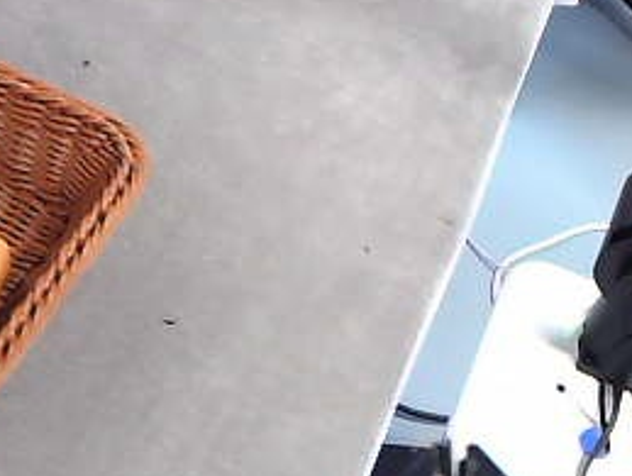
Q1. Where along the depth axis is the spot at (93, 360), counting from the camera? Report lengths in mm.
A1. 587 mm

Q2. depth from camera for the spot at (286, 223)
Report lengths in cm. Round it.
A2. 66 cm

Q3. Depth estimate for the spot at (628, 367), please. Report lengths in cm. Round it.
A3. 60 cm

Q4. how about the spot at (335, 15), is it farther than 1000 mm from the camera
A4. No

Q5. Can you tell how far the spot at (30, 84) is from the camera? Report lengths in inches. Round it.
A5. 23 in

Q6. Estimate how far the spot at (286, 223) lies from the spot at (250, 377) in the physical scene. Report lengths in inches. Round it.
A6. 4 in

